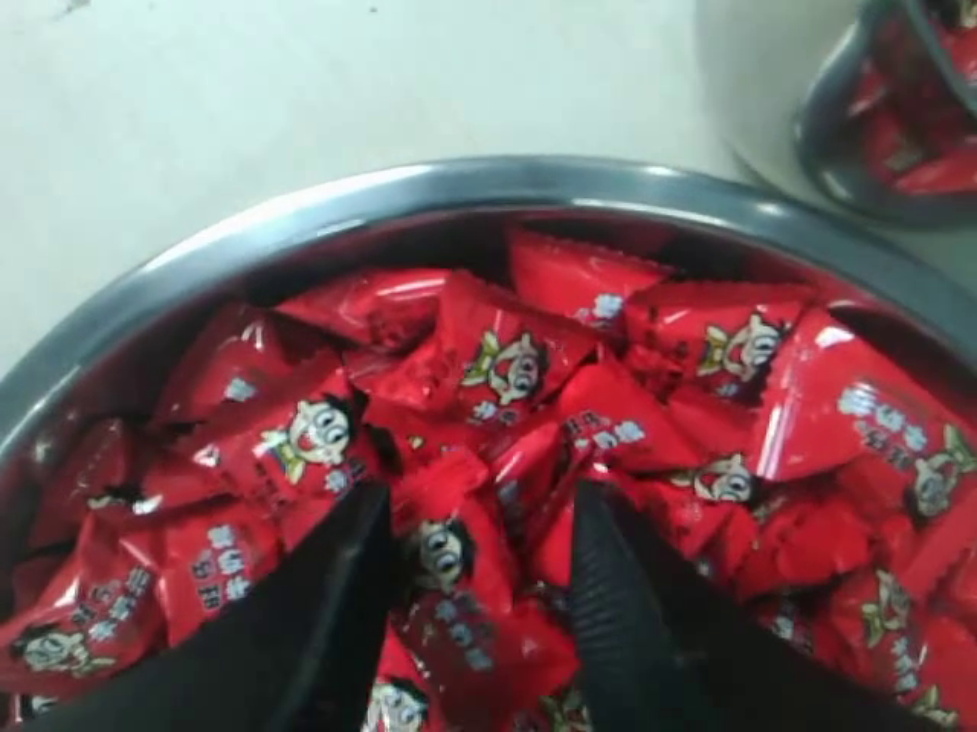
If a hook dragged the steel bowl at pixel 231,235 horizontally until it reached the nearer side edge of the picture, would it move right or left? Left.
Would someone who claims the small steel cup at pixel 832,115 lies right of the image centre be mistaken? No.
